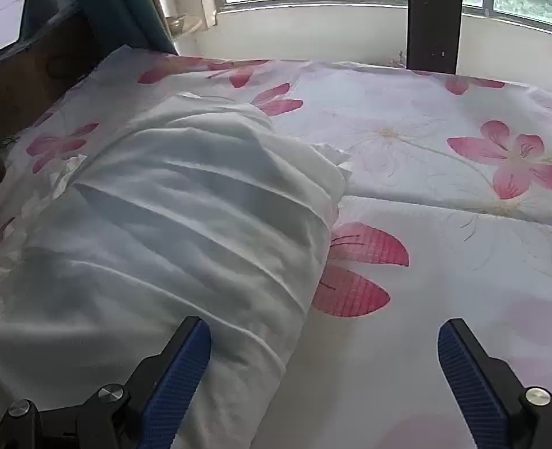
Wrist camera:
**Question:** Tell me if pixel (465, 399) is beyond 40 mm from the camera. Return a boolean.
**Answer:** true

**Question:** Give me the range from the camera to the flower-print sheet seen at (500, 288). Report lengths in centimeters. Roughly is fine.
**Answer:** It's 16 cm away.

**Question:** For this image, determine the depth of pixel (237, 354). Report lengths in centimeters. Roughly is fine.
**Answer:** Maybe 12 cm.

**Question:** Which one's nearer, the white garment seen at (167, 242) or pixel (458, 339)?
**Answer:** Pixel (458, 339) is closest.

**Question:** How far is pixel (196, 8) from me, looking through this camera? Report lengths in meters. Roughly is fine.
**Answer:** 1.70 m from the camera.

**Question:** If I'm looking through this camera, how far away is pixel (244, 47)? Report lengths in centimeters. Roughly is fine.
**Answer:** Pixel (244, 47) sits about 187 cm away.

